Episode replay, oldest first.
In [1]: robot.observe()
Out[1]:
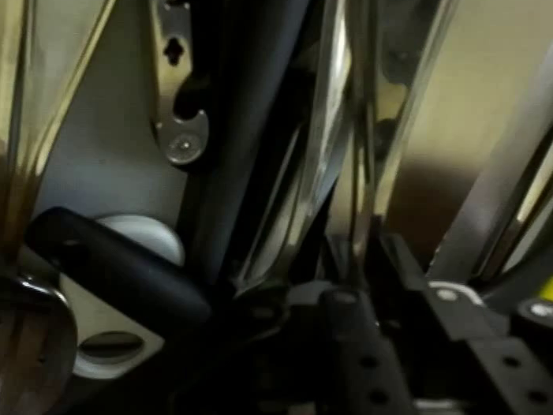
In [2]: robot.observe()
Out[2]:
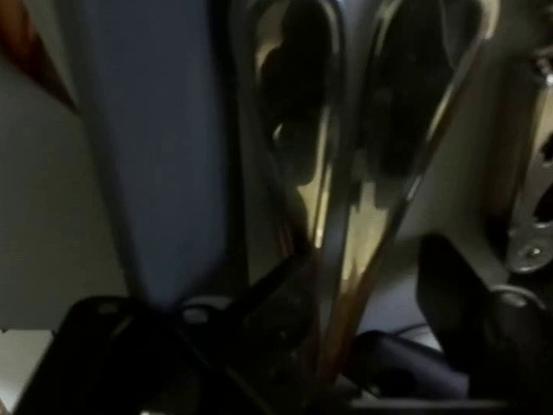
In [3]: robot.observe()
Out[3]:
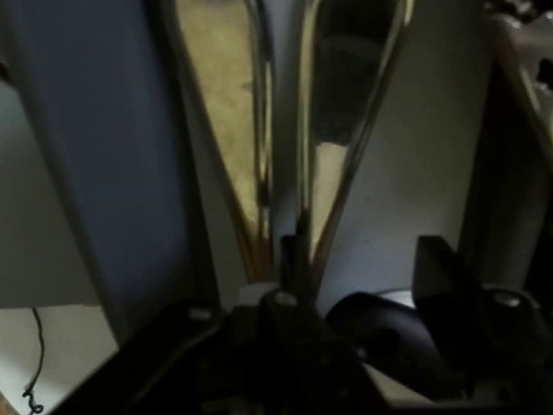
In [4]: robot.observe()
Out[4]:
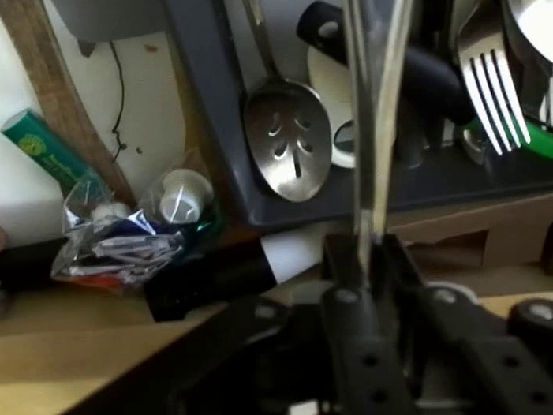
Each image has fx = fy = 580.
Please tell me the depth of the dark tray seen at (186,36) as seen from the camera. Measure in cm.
27.8
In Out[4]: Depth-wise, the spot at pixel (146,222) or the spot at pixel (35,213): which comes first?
spot at pixel (146,222)
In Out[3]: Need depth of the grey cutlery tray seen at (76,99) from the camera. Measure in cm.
11.4
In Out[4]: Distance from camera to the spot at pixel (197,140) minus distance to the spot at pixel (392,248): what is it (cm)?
21.0
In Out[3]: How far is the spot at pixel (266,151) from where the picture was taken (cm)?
15.0
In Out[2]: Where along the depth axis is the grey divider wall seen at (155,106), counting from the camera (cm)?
10.3
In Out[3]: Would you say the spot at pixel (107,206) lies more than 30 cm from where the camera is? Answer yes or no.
no
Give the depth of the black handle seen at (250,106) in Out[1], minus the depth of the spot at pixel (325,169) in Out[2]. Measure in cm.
4.6
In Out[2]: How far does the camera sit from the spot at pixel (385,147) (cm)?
13.8
